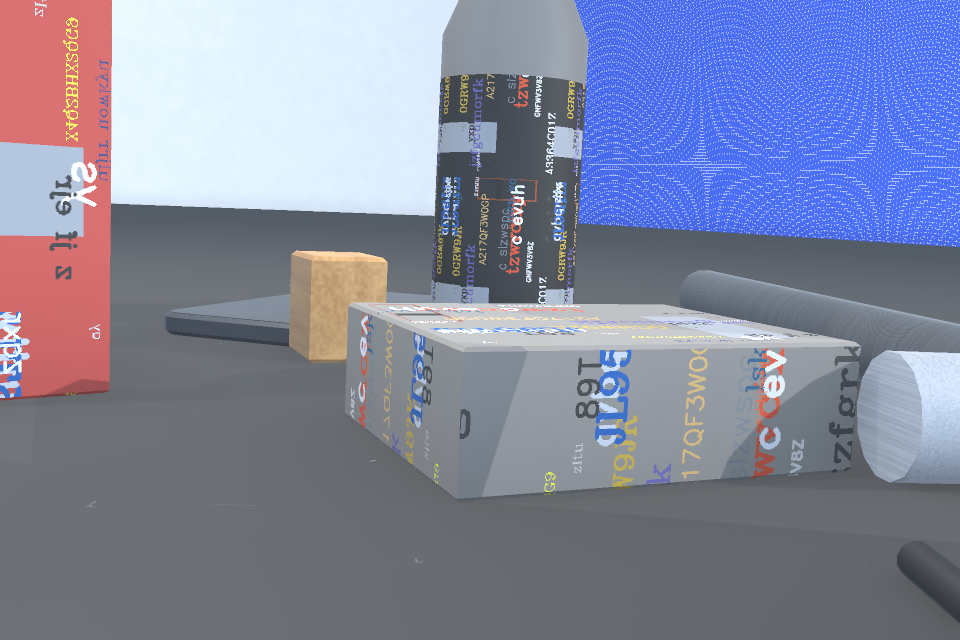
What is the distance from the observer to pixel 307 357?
318 mm

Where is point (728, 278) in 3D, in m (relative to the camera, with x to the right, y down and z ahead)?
(0.112, -0.019, 0.452)

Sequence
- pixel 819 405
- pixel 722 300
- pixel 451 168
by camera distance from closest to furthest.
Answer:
1. pixel 819 405
2. pixel 451 168
3. pixel 722 300

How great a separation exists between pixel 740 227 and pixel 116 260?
9.563 feet

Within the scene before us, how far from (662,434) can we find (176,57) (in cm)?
348.4

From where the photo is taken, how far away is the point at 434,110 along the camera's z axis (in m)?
4.091

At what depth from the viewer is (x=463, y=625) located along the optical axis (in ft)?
0.411

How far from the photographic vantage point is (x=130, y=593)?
0.130 meters

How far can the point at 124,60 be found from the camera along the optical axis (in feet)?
10.749

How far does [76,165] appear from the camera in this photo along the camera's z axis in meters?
0.245

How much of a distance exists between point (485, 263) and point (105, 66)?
0.147 metres

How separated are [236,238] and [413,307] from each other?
3.224 feet

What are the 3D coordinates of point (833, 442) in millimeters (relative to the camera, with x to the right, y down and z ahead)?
(73, 25, 209)

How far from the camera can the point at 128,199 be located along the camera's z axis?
131.42 inches

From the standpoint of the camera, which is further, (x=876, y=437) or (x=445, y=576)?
(x=876, y=437)

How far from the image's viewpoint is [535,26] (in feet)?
1.120

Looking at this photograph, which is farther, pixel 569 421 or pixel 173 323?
pixel 173 323
